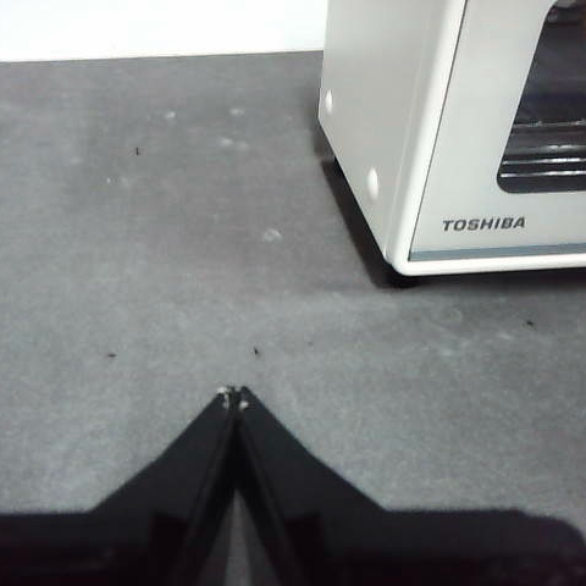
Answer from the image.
Sideways, where's the TOSHIBA lettering near (482, 225) compared to the fingertips? Answer: Right 119 millimetres.
Up or down from the gripper's aim in the wrist cam: how far to the TOSHIBA lettering near (482, 225)? Answer: Up 7 millimetres.
Give the along-axis distance from the fingertip plane to the TOSHIBA lettering near (482, 225). Answer: About 161 millimetres.
